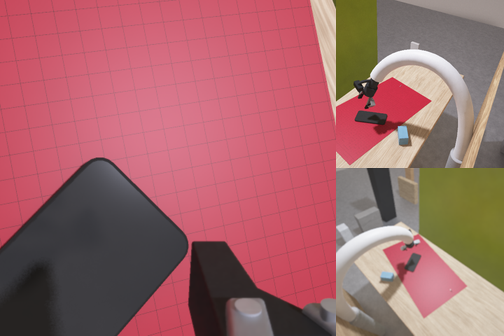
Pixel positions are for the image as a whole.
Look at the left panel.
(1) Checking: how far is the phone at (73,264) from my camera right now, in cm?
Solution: 21.4 cm
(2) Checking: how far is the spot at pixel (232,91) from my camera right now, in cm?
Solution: 25.8 cm
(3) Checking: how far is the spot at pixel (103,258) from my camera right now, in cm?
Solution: 21.9 cm
